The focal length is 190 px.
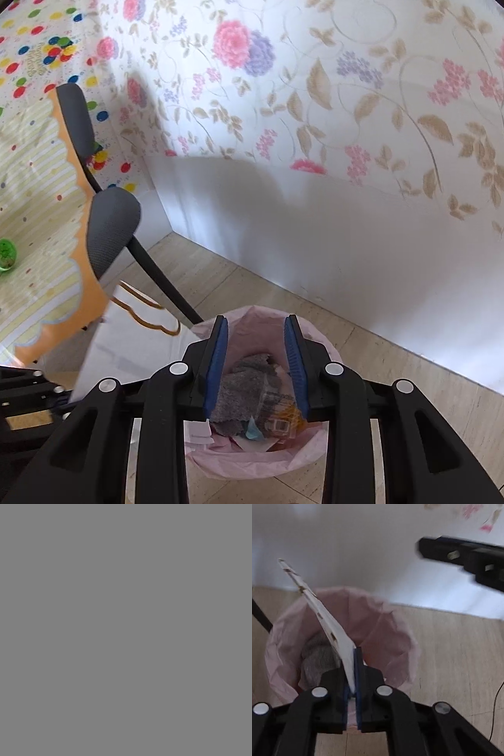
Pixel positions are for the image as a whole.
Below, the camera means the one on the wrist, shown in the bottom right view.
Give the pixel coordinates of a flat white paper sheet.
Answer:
(321,613)

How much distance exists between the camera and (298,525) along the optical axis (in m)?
0.427

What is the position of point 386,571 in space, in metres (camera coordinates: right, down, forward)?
(0.030, -0.192, 0.599)

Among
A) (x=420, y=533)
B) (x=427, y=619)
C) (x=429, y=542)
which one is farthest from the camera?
(x=427, y=619)

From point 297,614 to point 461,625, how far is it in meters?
0.712

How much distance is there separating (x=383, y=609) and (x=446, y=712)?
0.315 meters

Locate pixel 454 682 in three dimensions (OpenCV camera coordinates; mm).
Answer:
(294, 202, 648)

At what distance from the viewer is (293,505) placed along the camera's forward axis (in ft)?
1.205

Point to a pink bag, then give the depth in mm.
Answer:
[381,628], 405 mm

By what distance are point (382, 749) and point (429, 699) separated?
9.04 inches

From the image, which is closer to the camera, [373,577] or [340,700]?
[340,700]

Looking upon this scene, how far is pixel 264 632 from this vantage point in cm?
55.5

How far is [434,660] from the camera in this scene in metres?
0.675

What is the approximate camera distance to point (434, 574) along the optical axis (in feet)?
1.999

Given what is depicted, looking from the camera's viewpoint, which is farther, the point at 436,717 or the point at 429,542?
the point at 429,542

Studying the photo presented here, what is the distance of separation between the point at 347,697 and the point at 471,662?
0.761 meters

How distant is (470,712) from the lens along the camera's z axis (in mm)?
603

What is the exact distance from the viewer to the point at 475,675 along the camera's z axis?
0.685 meters

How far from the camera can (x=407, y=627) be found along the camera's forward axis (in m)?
0.362
